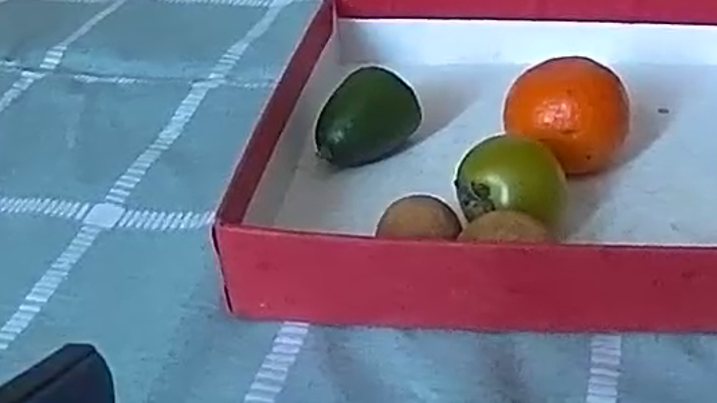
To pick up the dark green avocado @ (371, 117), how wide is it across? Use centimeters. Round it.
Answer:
Around 3 centimeters
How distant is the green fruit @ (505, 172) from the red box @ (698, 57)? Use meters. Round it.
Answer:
Around 0.16 meters
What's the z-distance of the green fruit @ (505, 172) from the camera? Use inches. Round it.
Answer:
Around 12 inches
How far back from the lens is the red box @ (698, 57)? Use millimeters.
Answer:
Around 419 millimeters
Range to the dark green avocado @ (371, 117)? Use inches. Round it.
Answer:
Around 14 inches
